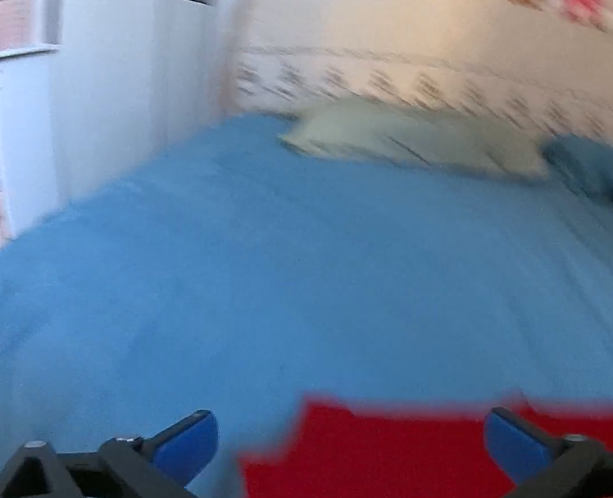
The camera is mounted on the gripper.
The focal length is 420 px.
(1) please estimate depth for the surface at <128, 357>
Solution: 0.316 m.
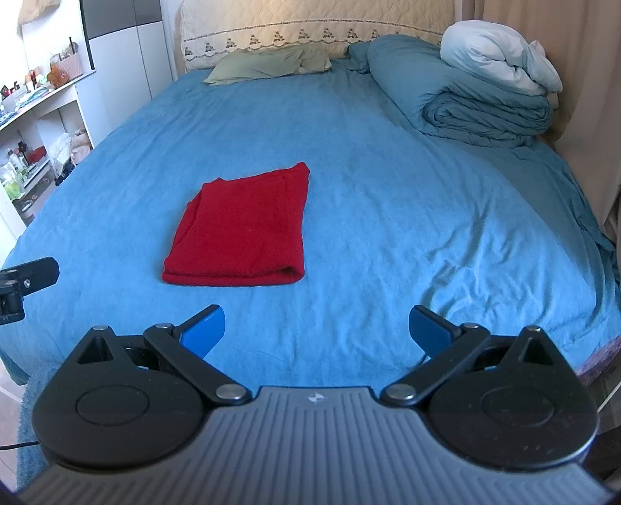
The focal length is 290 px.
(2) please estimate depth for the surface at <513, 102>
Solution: 0.669 m.
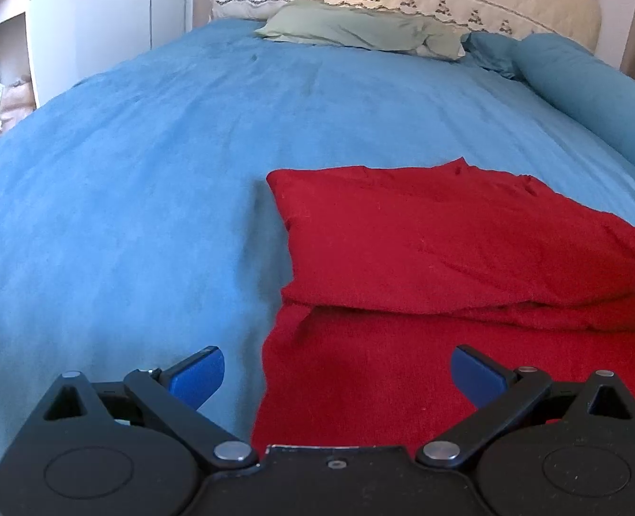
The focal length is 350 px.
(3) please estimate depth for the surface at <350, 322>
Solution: 0.184 m.
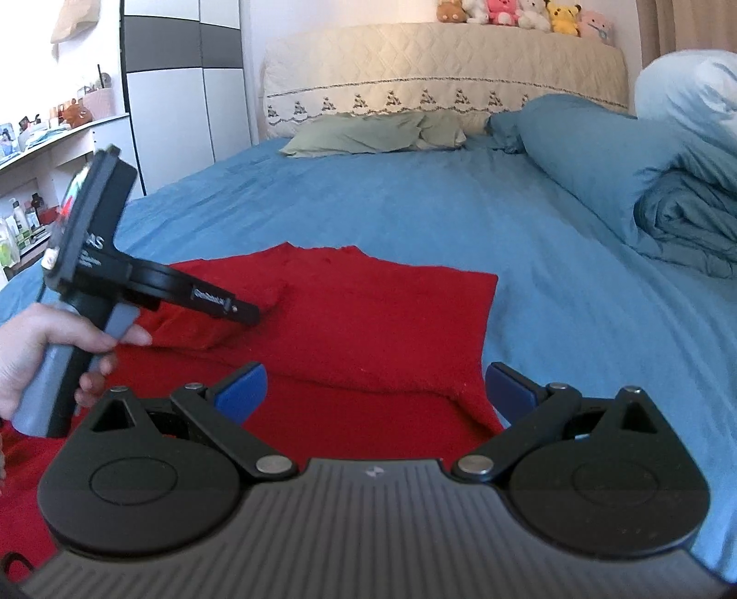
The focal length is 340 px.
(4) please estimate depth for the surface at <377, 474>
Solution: 0.057 m.
